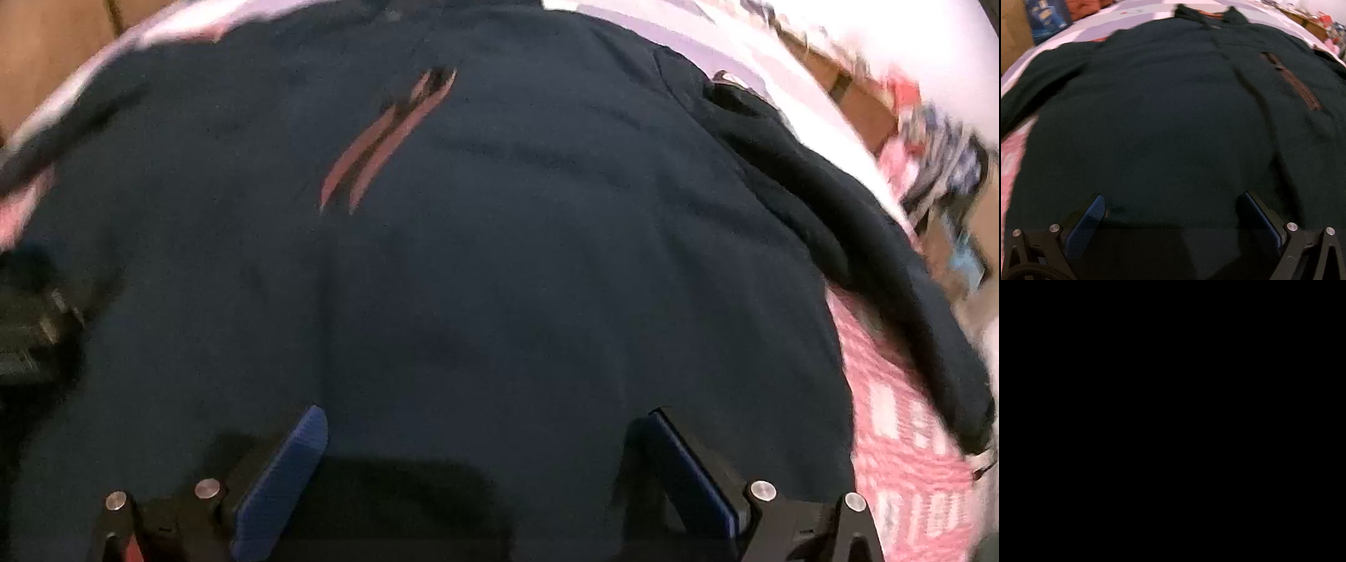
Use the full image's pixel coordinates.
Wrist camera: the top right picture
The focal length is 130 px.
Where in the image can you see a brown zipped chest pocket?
[1292,82]

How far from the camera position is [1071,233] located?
49mm

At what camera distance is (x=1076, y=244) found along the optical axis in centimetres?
4.9

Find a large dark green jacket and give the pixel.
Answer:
[1151,107]

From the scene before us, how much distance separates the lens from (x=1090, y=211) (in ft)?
0.23
